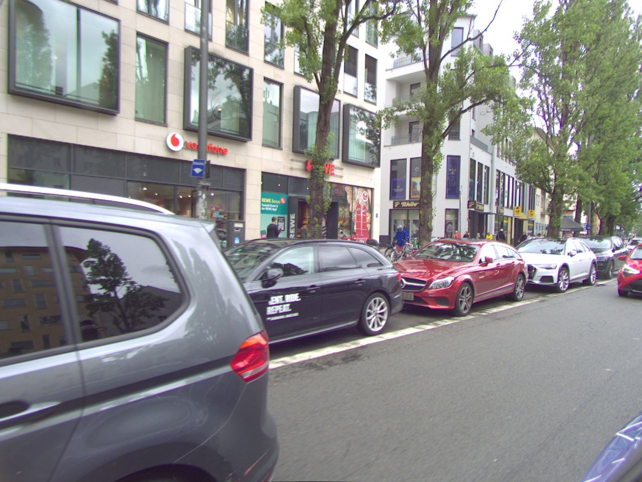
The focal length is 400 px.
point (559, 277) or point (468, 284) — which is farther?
point (559, 277)

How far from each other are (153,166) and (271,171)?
5.58m

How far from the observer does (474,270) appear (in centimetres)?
795

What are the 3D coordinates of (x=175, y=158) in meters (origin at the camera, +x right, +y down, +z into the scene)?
(-5.81, -3.16, 15.73)

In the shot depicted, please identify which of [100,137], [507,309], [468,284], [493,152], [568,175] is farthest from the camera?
[493,152]

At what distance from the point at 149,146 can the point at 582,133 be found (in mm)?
33126

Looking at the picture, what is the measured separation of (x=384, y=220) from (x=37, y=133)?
93.7ft

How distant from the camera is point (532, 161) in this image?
87.5 feet

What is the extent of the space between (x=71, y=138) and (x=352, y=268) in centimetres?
1191

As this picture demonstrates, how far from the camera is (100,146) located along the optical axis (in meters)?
13.7

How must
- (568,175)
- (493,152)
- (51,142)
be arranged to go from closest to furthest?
1. (51,142)
2. (568,175)
3. (493,152)

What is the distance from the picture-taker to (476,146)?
115 ft

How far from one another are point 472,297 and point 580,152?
28.7 metres

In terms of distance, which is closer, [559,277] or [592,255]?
[559,277]

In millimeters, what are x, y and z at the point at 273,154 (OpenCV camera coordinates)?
(-2299, -4019, 19036)

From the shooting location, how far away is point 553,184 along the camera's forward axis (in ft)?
93.7

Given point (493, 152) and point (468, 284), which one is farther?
point (493, 152)

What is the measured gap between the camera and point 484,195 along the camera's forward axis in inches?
1476

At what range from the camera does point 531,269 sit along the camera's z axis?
10.1 meters

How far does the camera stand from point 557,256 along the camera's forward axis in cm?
1147

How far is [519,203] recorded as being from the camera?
158 feet

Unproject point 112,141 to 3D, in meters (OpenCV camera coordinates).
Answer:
(-7.41, -3.41, 13.89)

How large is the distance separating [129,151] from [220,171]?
3874 mm
